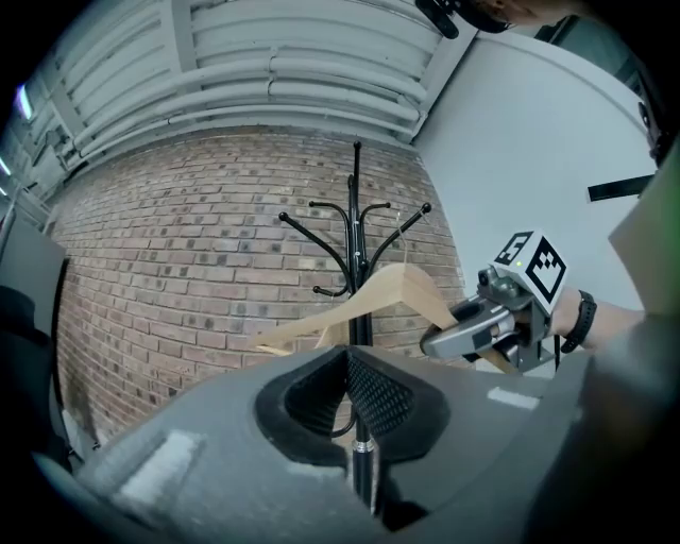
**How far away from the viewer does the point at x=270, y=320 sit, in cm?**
49.1 centimetres

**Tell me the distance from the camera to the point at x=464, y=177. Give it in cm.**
70.0 centimetres

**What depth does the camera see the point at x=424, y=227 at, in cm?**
77.6 centimetres

